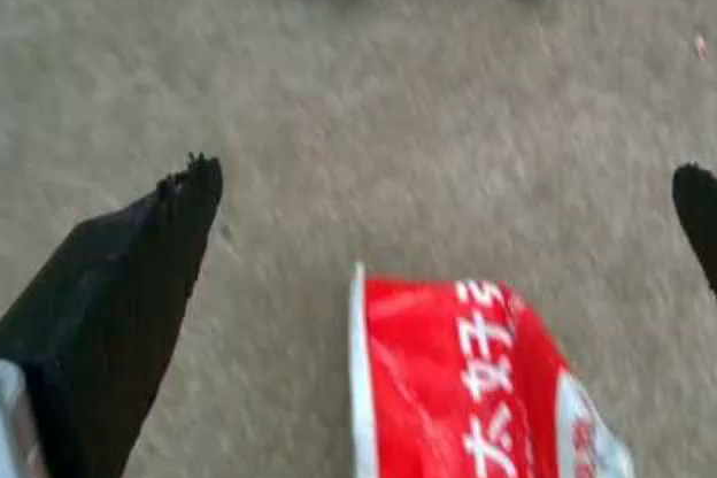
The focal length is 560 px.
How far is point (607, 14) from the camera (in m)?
0.318
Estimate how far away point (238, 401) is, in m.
0.196
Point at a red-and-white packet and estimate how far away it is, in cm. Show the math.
Location: (483, 445)
Edges: (352, 403), (592, 403)
Apparent size = 592 - 352 = 240 px
Physical size ≈ 7.6 cm
Depth = focal length · physical size / apparent size = 560 · 7.6 / 240 = 17.7 cm
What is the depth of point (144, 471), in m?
0.182
